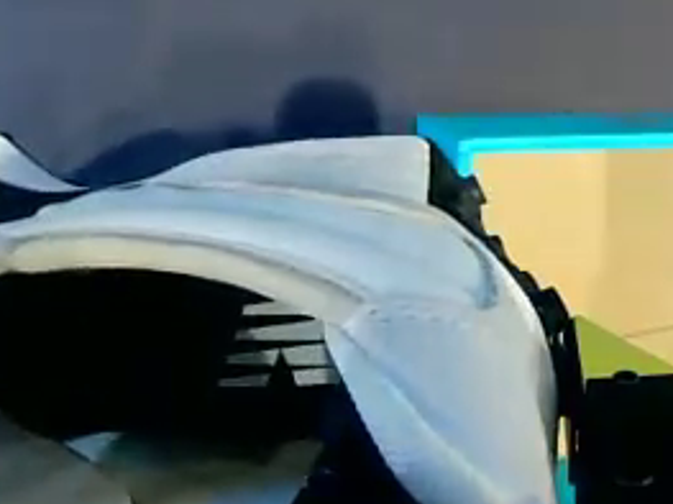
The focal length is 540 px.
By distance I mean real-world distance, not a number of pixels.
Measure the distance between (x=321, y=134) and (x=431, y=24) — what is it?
116mm

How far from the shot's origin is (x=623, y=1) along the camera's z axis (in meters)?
0.356

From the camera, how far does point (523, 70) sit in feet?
1.241

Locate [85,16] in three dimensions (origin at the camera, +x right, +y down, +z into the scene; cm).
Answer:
(-21.4, -16.1, 36.9)

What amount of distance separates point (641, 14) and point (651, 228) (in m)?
0.195

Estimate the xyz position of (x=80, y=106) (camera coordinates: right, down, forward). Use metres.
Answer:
(-0.215, -0.097, 0.392)

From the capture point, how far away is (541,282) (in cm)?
43.8

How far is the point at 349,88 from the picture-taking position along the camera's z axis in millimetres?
386

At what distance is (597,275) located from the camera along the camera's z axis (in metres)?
0.437

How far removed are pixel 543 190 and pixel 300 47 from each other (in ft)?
0.730

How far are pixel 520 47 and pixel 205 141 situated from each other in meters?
0.255

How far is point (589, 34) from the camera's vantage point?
36.7 centimetres

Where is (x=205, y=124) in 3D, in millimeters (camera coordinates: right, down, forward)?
(-103, -89, 396)

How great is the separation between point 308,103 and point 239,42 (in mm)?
70

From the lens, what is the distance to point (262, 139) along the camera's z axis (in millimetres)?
399

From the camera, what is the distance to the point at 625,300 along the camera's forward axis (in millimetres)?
448

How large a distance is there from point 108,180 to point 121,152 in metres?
0.026

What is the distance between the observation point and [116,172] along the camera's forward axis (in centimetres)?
41.0
